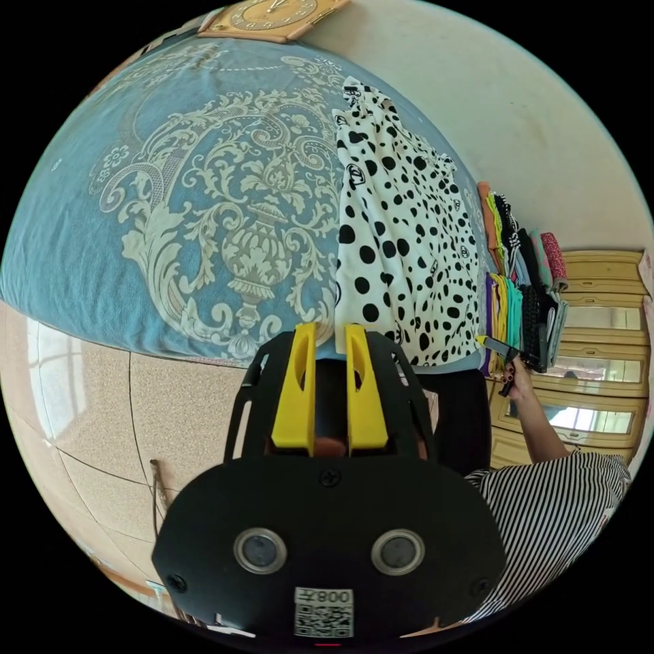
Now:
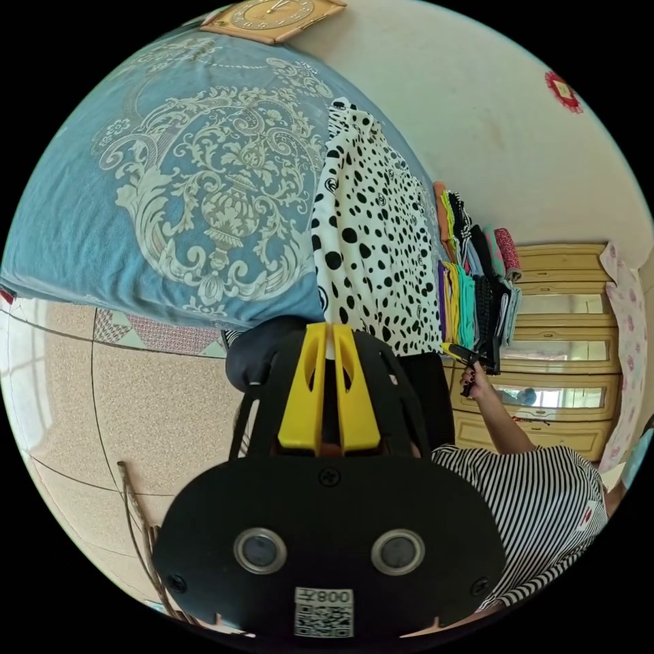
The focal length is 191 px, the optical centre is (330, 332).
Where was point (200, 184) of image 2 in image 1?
[218, 221]
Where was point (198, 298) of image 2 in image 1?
[229, 353]
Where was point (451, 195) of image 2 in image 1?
[497, 198]
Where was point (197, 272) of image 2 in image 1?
[224, 332]
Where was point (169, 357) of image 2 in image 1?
[207, 368]
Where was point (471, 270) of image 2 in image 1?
[518, 278]
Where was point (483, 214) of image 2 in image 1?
[529, 218]
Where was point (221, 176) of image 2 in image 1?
[243, 207]
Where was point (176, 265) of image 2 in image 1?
[200, 326]
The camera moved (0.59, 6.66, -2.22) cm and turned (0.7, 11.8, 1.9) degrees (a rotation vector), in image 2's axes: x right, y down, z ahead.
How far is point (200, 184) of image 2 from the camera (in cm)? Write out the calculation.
Same point in image 1: (218, 221)
Lens distortion: too large to triangulate
Depth ≈ 14.9 cm
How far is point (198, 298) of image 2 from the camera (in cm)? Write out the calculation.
Same point in image 1: (229, 353)
Lens distortion: too large to triangulate
Depth ≈ 18.0 cm
